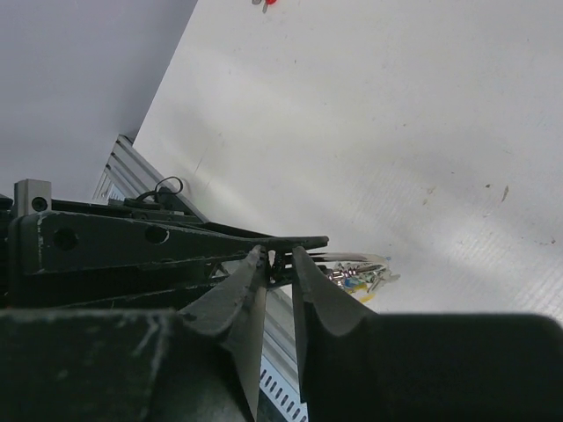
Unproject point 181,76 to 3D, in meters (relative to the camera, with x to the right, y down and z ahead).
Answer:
(-0.189, -0.256, 0.634)

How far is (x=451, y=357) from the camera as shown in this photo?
0.03 metres

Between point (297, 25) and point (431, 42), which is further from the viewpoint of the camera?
point (297, 25)

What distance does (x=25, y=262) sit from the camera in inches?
4.62

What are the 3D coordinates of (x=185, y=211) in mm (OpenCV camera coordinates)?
(-161, -3, 564)

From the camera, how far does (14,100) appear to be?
578 mm

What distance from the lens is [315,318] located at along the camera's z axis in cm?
7.4

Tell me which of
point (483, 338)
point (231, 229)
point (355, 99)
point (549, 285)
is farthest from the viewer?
point (355, 99)

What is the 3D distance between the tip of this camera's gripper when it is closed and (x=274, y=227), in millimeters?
322

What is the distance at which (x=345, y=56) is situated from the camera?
441 millimetres

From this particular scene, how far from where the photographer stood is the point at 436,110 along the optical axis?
1.211 feet

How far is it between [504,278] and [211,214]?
0.40 metres

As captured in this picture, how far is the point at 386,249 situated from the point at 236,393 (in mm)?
340

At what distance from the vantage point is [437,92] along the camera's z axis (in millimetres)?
371

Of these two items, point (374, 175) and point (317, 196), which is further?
point (317, 196)

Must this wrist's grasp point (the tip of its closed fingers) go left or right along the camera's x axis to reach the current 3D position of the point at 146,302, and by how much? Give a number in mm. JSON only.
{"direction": "left", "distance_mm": 53}

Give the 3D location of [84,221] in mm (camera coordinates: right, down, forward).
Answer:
(-73, 3, 125)

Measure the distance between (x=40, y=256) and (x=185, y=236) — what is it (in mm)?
51

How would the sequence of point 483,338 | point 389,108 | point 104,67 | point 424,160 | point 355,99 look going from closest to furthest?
point 483,338 → point 424,160 → point 389,108 → point 355,99 → point 104,67

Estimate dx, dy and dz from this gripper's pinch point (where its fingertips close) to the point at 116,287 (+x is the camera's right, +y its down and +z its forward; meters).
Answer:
(-0.063, 0.011, -0.018)

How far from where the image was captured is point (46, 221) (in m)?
0.12

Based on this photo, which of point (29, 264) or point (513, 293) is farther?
point (513, 293)

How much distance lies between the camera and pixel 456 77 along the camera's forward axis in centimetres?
36.1

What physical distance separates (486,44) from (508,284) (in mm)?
242

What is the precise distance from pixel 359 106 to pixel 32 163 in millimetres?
617

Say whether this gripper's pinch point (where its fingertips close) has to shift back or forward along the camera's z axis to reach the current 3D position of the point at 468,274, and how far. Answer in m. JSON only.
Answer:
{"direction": "forward", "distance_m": 0.184}

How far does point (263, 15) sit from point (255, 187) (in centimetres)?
27.6
